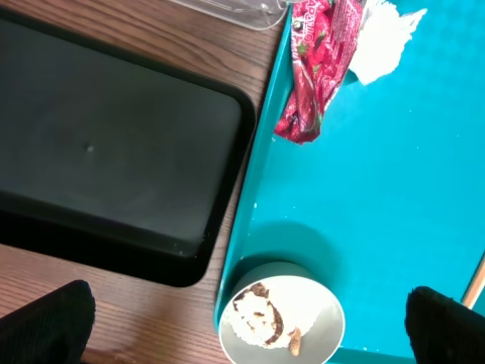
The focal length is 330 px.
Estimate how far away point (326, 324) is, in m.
0.339
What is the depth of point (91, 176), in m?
0.306
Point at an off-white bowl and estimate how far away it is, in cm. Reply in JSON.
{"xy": [281, 273], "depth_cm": 31.3}
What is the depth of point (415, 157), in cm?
32.0
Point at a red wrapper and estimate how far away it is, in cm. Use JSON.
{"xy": [325, 20], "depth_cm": 25.4}
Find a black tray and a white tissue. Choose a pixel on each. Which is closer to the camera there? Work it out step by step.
Black tray: at (90, 141), depth ≈ 29.6 cm
White tissue: at (388, 28), depth ≈ 25.2 cm
Compare the depths: 25.2 < 29.6
Closer to the camera: white tissue
